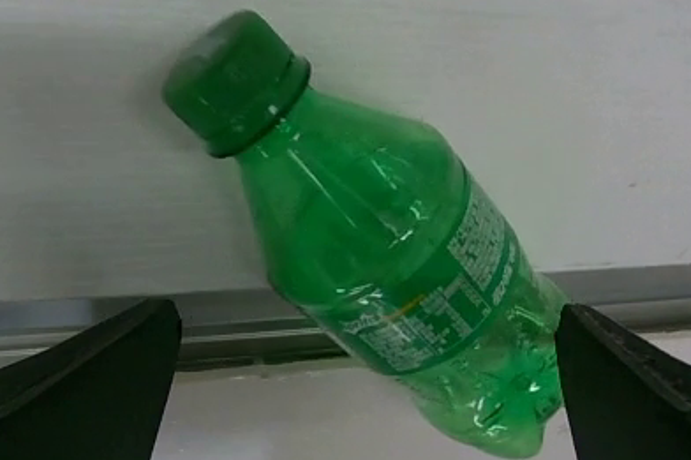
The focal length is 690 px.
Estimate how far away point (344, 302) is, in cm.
17.0
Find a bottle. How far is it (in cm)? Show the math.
Position in the image: (385, 240)
Edges: (307, 314), (449, 148)
Span in pixels = √((449 − 307)² + (314 − 148)²) = 218 px
Physical span ≈ 5.6 cm
Distance = focal length × physical span / span in pixels = 690 × 5.6 / 218 = 17.7 cm
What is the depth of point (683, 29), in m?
0.226
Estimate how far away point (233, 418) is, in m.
0.245
